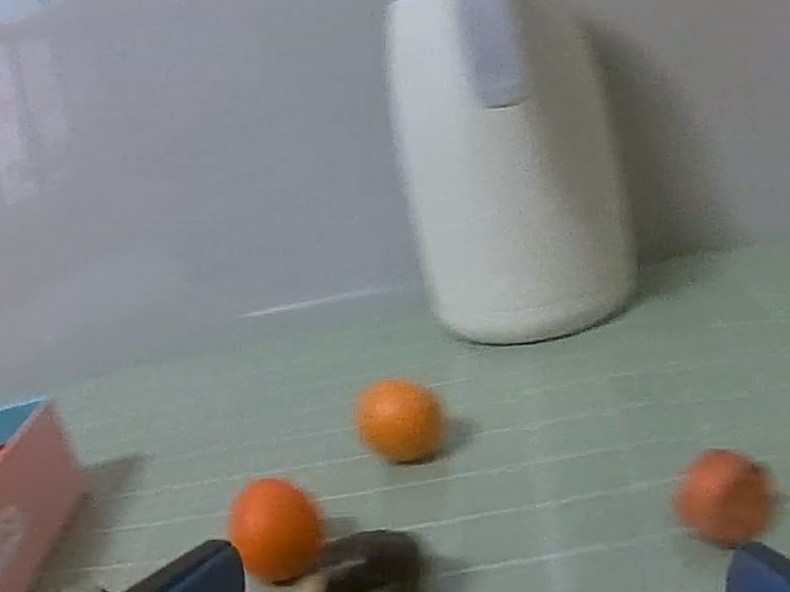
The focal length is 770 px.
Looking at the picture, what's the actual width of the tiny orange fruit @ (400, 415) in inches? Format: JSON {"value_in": 1.6}
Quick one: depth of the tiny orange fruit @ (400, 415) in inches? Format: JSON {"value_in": 12.9}
